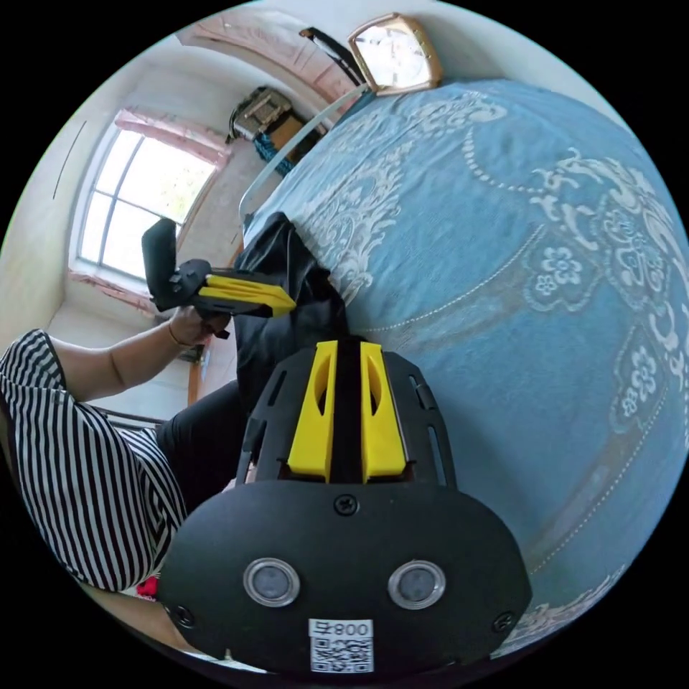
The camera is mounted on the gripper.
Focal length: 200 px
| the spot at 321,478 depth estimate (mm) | 58 |
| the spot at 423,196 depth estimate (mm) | 192 |
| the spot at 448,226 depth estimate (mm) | 166 |
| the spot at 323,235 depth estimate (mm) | 313 |
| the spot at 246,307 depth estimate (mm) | 190 |
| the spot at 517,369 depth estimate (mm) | 110 |
